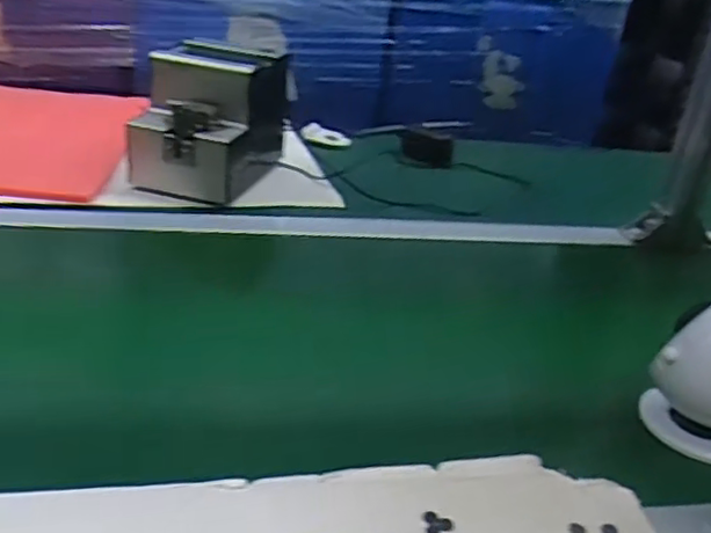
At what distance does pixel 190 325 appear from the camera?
1213 millimetres

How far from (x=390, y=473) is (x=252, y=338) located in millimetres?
765

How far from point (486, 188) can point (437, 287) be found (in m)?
0.173

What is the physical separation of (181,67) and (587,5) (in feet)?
2.591

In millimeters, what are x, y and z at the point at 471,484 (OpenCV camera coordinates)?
(74, 139, 463)

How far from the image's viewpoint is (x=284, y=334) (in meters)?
1.197

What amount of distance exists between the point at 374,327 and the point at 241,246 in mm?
256

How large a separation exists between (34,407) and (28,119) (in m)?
0.461

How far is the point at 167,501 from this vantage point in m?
0.418

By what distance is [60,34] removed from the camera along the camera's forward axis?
109.8cm

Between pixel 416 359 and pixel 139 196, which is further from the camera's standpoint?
pixel 416 359

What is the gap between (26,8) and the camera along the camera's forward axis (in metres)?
1.074

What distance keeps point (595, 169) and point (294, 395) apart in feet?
1.908

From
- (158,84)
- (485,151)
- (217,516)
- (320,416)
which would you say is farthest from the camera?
(320,416)

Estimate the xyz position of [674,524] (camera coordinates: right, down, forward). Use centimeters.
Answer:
(27.9, 22.5, 63.7)

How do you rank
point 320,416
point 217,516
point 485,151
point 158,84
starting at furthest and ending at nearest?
point 320,416 → point 485,151 → point 158,84 → point 217,516

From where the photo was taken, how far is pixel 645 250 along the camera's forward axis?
2.988ft

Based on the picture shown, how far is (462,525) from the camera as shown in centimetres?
44.0

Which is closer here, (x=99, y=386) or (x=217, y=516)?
(x=217, y=516)

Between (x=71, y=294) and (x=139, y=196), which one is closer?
(x=139, y=196)

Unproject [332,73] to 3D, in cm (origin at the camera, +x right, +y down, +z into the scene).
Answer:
(-3.9, -32.3, 122.0)

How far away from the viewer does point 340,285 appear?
118.0cm

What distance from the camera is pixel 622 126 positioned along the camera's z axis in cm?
156.2
